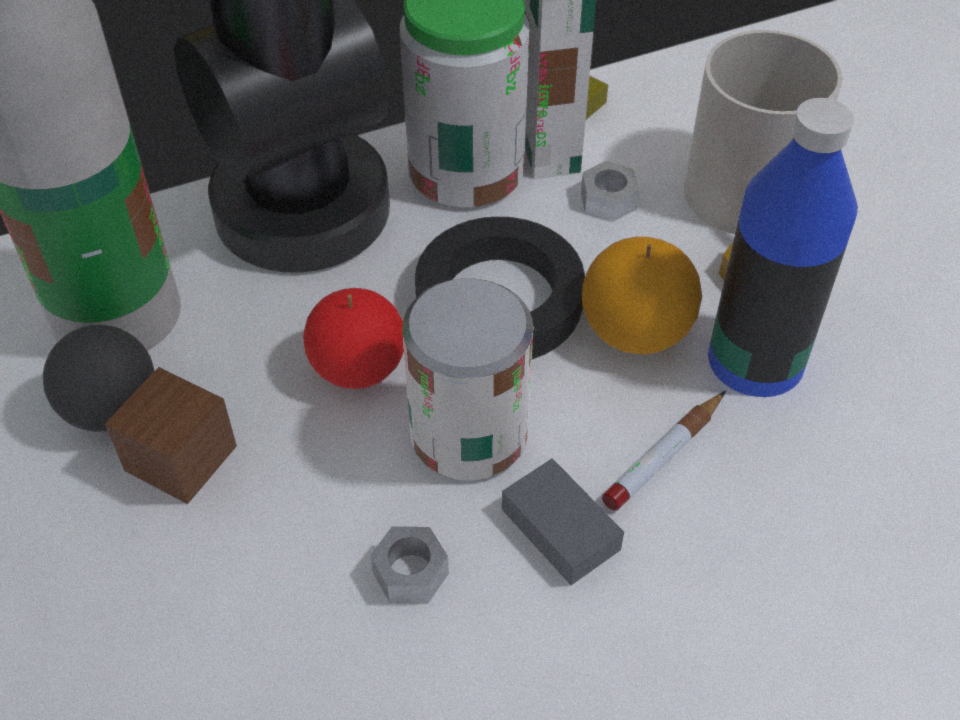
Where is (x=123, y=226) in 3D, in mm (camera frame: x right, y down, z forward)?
(-215, -81, 722)

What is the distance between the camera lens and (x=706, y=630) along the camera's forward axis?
672 mm

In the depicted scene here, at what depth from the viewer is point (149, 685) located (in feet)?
2.137

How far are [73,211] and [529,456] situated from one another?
0.309 metres

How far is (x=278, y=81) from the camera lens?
29.21 inches

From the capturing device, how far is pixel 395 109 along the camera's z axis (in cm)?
189.3

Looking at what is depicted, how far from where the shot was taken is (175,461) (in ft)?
2.269

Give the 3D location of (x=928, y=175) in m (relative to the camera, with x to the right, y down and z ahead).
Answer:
(0.342, -0.141, 0.910)

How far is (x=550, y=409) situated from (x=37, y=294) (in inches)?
13.28

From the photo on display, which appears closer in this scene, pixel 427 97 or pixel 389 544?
pixel 389 544

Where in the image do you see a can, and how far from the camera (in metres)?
(468, 377), 0.651 metres

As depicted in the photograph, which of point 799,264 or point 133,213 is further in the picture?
point 133,213

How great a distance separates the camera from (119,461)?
74.4 cm

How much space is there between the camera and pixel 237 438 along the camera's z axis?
0.755m

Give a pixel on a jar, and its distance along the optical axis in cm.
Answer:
(465, 97), 80.2 cm

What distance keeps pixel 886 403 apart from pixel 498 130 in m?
0.319

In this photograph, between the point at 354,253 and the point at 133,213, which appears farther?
the point at 354,253

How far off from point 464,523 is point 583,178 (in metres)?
0.296

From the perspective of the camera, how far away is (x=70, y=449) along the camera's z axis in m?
0.750
